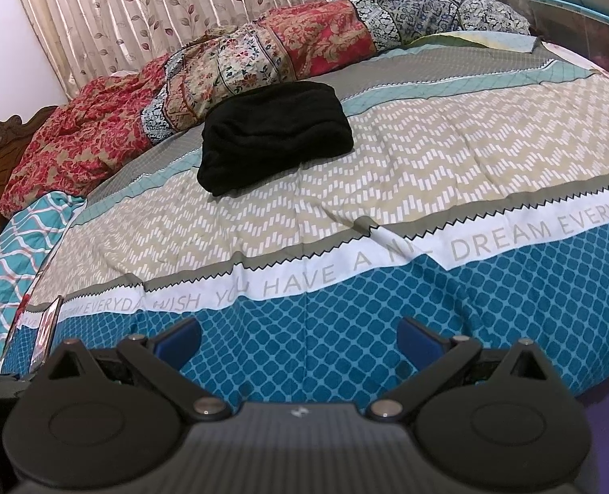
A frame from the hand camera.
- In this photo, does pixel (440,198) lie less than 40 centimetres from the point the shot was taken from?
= Yes
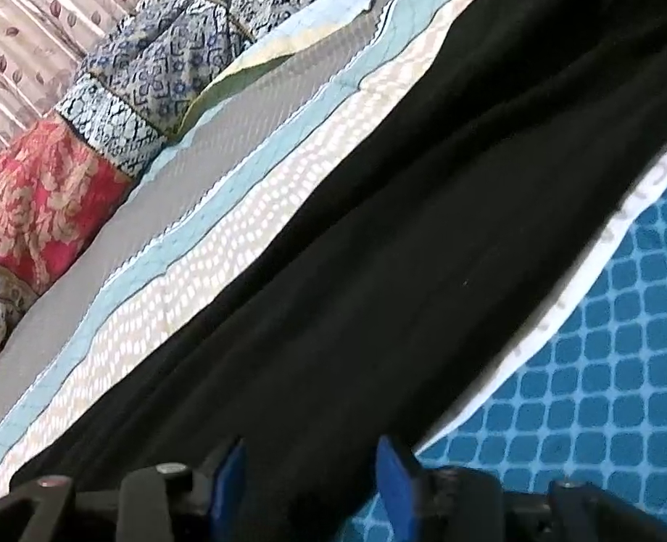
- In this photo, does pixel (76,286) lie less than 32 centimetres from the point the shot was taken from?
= No
